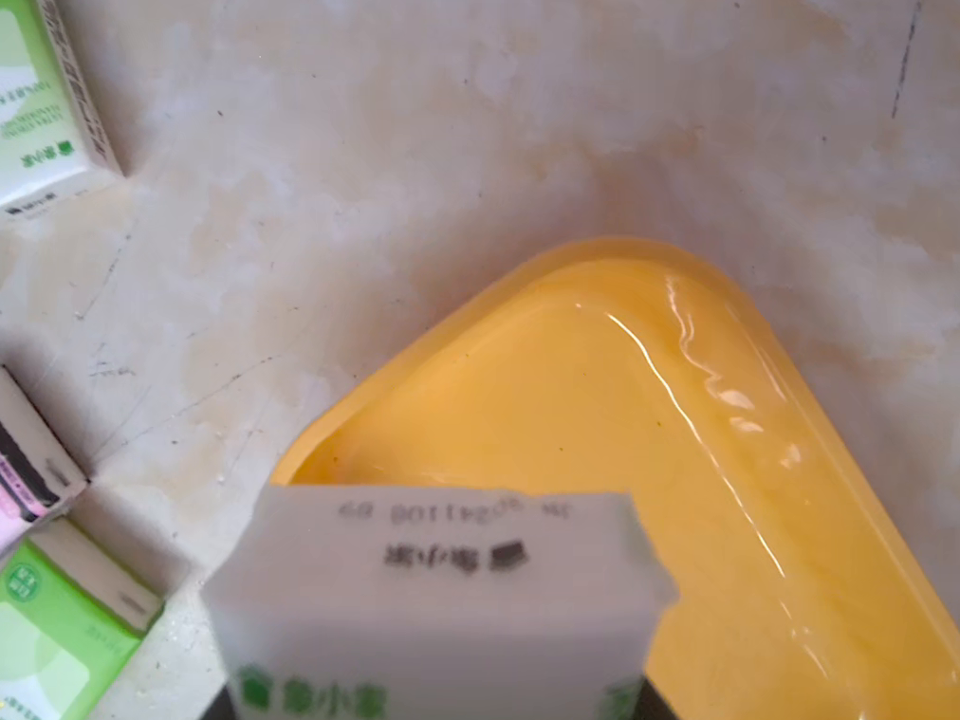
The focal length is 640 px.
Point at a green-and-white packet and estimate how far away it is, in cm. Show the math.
Position in the image: (438, 615)
Edges: (231, 700), (636, 700)
Size in pixels = 636 - 231 = 405 px
Actual size: about 4.5 cm
Depth = focal length * actual size / size in pixels = 640 * 4.5 / 405 = 7.1 cm
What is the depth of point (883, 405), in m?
0.245
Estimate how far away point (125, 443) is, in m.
0.245
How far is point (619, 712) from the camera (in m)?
0.072
